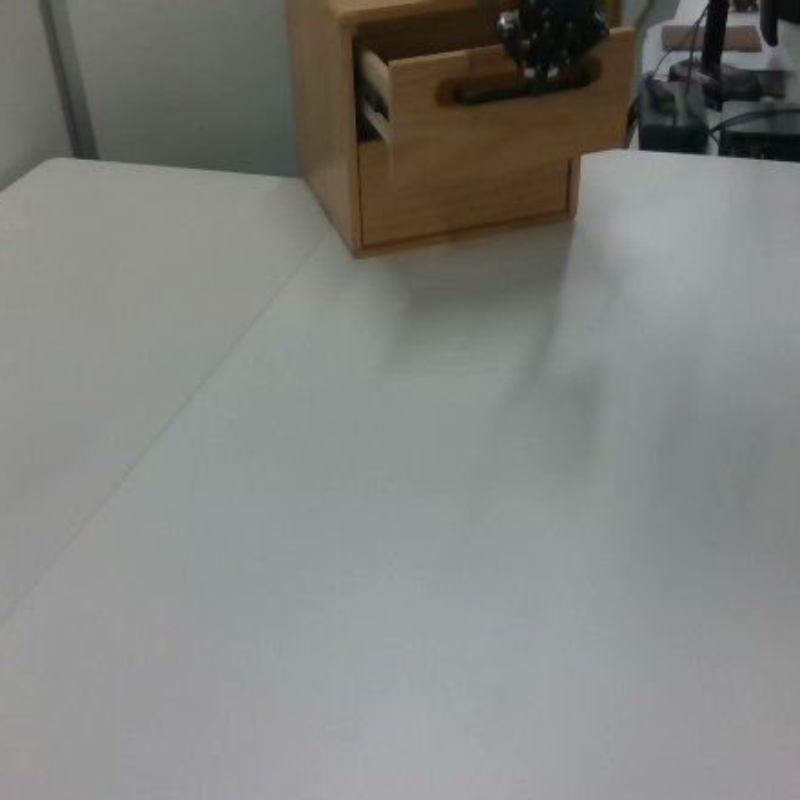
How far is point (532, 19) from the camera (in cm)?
118.5
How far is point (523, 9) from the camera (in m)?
1.18
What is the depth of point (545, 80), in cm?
125.9
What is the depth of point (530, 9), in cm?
117.5
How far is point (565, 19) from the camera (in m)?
1.19
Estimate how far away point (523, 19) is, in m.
1.18
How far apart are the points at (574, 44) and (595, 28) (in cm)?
3.6
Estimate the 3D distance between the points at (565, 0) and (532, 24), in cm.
5.6
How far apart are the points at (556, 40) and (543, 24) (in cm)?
3.7
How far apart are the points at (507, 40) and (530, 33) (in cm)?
2.6
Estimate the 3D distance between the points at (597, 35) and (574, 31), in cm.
2.8
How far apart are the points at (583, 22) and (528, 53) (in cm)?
6.8
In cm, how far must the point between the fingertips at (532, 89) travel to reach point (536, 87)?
1.5
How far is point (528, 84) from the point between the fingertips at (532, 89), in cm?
1.8
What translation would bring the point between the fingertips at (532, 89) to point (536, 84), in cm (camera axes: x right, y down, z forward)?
0.0, 0.0, -2.1
